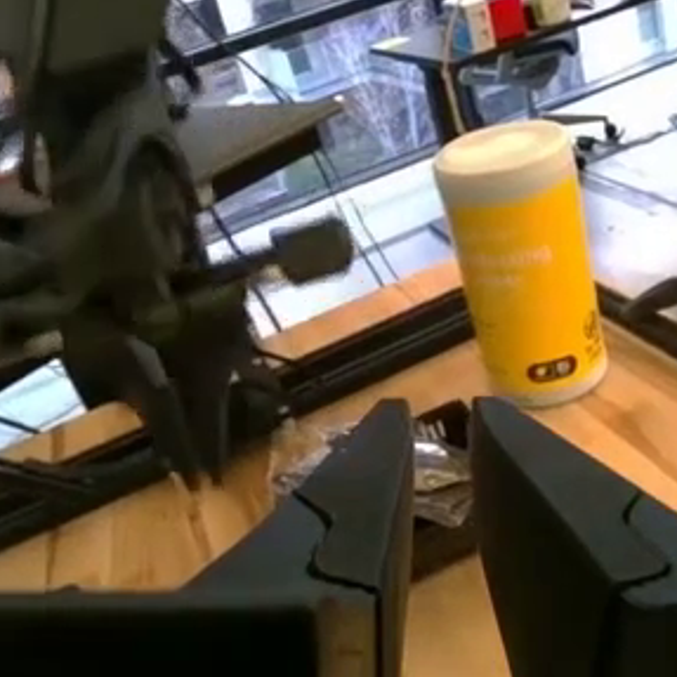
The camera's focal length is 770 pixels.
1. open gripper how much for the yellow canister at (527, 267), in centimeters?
9.8 cm
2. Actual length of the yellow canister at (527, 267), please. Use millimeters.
228 mm
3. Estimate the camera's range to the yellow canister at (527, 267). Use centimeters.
57.5 cm
